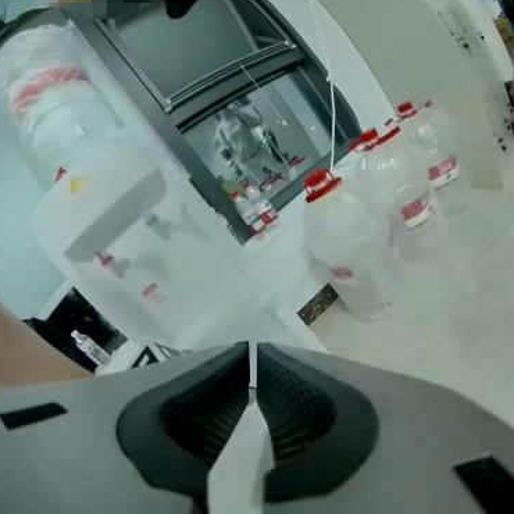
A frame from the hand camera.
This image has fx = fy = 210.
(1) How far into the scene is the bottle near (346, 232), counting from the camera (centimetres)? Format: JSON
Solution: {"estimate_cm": 57.2}
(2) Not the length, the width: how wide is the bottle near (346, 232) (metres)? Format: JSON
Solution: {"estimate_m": 0.246}
